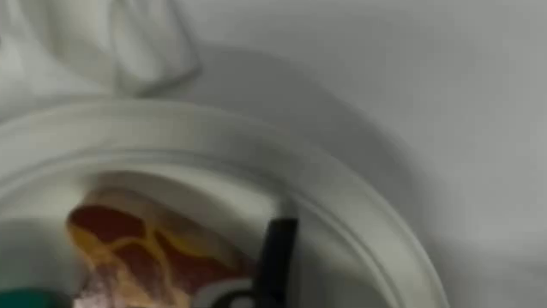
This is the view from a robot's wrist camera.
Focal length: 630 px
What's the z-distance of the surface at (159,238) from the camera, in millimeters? 152 mm
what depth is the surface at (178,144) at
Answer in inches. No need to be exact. 6 in
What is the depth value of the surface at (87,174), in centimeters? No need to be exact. 16 cm
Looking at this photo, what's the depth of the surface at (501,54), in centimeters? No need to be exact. 15 cm
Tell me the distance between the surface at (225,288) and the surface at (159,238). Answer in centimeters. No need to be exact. 3 cm
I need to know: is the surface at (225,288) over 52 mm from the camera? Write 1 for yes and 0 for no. 1
